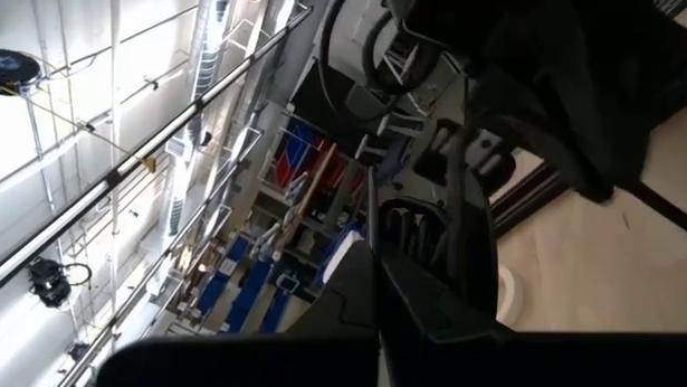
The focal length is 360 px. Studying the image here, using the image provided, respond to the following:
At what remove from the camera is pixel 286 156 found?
509.8 cm

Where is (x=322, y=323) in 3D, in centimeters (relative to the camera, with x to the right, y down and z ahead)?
(-0.4, 2.2, 6.0)

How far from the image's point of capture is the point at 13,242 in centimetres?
326.6

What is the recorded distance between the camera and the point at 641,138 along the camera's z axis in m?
0.116

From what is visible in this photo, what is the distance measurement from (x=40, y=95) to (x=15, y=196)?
90.7 cm

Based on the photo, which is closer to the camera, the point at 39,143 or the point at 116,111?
the point at 39,143

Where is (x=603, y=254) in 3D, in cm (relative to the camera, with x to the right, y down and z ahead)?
(32.3, 7.6, 43.8)

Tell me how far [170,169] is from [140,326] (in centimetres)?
216.0

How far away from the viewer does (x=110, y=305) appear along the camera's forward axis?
488.7 centimetres

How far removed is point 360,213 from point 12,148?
10.320 feet

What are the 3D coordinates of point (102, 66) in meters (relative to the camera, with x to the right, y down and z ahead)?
(-2.148, -1.128, 3.227)

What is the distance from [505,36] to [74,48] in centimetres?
368.3

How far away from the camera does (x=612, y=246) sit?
0.432 meters

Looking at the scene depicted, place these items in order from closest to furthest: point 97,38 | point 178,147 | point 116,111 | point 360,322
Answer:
point 360,322, point 97,38, point 116,111, point 178,147

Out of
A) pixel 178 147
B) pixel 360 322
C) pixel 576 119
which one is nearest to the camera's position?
pixel 360 322

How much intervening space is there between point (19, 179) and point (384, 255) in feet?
12.961

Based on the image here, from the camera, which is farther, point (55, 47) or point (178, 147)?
point (178, 147)

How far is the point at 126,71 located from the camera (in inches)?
139.09

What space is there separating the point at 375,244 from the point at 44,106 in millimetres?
3758

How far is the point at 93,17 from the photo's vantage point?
292.5cm

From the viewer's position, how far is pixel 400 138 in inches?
124.53

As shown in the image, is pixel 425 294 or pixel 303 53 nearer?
pixel 425 294

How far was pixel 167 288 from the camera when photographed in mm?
5118
